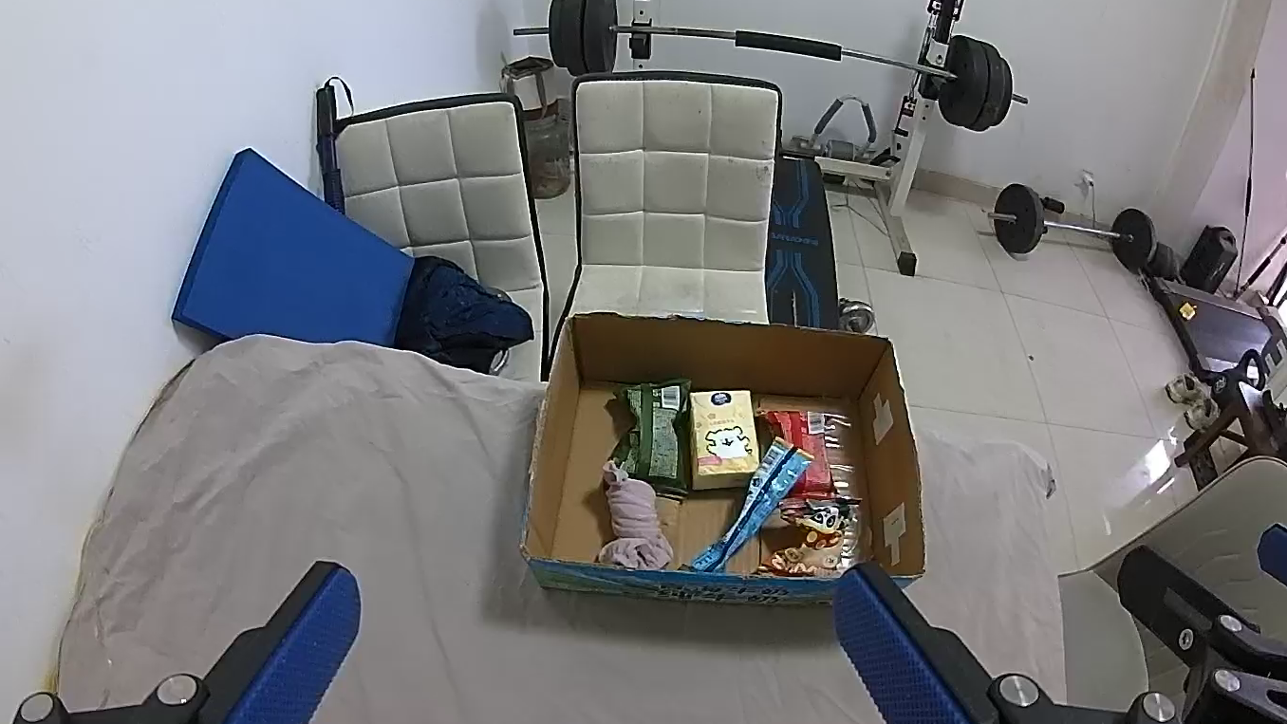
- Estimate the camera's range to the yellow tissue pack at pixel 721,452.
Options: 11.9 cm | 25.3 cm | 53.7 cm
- 53.7 cm
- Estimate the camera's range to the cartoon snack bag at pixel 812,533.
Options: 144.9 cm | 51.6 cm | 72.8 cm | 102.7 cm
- 51.6 cm
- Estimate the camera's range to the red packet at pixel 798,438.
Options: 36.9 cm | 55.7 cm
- 55.7 cm
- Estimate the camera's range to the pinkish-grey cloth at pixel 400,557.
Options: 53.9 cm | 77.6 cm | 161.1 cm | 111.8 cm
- 53.9 cm
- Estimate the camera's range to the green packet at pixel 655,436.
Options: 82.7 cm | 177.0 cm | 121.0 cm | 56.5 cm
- 56.5 cm
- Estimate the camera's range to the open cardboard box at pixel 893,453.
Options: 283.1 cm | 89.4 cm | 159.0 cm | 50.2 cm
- 50.2 cm
